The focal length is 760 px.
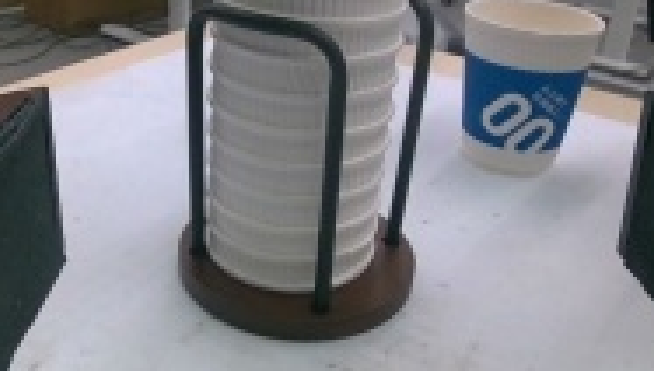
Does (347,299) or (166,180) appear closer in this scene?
(347,299)

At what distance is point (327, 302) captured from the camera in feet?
1.018

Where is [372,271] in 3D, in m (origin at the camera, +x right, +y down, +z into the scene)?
(0.019, 0.037, 0.341)

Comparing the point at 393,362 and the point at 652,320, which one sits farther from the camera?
the point at 652,320

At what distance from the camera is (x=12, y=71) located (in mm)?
2194

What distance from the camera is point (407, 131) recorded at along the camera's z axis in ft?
1.106

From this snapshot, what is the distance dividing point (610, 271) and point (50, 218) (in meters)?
0.335

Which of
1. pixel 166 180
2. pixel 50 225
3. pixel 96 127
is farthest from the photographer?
pixel 96 127

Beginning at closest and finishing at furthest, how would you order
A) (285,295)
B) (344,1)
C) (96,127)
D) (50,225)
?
(50,225) < (344,1) < (285,295) < (96,127)

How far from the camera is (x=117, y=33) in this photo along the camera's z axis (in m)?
2.524

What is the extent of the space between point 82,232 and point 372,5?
0.614ft

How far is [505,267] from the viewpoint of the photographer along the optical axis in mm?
376

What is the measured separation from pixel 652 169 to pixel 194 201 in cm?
24.5

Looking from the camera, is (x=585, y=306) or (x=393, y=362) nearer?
(x=393, y=362)

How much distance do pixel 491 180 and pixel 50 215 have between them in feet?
1.269

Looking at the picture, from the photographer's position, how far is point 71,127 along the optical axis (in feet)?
1.539

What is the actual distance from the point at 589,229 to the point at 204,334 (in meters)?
0.220

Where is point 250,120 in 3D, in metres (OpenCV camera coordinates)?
(-0.030, -0.025, 0.290)

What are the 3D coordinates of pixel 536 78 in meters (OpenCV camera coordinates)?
(0.117, -0.061, 0.431)

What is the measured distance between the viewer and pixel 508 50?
42.8 centimetres

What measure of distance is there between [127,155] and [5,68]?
201.2cm

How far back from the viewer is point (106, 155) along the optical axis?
0.441m

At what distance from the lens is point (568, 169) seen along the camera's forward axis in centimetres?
48.5
